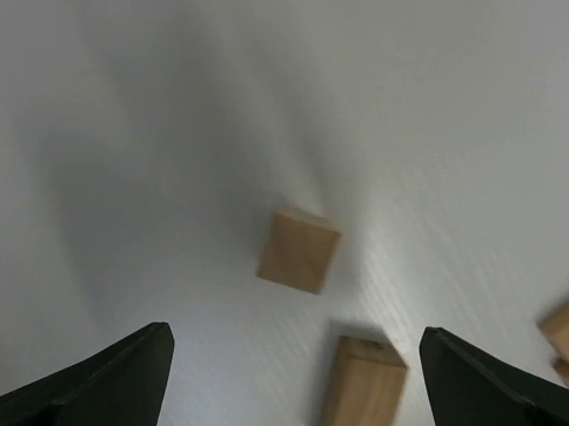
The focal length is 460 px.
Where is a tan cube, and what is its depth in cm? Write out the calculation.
Position in the image: (299, 249)
Edges: (267, 239), (332, 259)
Apparent size = sqrt((332 - 267)**2 + (259 - 239)**2) = 68 px
Actual size ~ 2.9 cm
Depth = focal length * actual size / apparent size = 460 * 2.9 / 68 = 19.6 cm
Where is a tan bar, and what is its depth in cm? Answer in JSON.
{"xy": [361, 405], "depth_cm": 21.5}
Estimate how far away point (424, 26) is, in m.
0.210
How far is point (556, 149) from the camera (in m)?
0.225
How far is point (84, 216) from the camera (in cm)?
21.8
